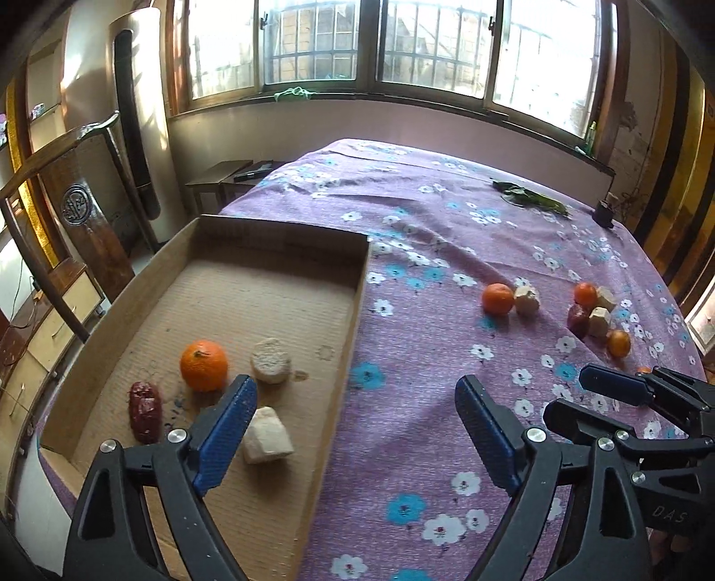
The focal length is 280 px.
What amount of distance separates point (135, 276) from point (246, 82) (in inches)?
69.52

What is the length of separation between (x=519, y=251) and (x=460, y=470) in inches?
12.04

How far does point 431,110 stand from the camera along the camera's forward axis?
1012mm

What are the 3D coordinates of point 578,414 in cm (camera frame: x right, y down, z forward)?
(10.6, 5.4, 9.1)

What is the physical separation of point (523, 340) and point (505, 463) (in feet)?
0.67

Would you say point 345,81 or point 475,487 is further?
point 345,81

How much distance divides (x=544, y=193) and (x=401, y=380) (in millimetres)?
638

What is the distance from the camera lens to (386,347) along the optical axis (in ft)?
0.72

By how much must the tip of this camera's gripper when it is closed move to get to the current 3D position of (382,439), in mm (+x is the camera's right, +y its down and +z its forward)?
(17, 58, 36)

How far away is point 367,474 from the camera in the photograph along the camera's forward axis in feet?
0.49

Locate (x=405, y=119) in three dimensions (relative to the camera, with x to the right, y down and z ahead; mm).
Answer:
(228, -857, 1078)

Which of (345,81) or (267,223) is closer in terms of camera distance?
(267,223)

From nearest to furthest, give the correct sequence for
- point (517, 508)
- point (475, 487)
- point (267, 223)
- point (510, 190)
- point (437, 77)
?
point (517, 508)
point (475, 487)
point (267, 223)
point (510, 190)
point (437, 77)

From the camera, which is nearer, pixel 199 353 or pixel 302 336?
pixel 199 353

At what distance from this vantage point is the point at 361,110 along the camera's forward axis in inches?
43.01

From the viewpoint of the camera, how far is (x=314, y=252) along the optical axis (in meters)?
0.28

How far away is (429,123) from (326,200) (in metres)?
1.02

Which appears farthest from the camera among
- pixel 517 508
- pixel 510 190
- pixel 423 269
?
pixel 510 190

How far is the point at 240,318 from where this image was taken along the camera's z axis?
0.732 feet

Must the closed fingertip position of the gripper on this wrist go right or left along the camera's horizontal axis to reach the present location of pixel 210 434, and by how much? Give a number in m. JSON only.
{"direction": "left", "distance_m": 0.046}

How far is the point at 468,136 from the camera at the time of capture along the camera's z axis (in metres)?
1.04

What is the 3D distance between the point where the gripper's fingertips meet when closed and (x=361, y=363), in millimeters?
80

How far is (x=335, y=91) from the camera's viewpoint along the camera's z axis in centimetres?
111.4

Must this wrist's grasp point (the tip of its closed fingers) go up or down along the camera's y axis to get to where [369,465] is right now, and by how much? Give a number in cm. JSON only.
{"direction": "down", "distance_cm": 7.0}

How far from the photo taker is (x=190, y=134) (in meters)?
1.33

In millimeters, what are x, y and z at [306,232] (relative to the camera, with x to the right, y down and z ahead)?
(-51, -71, 271)
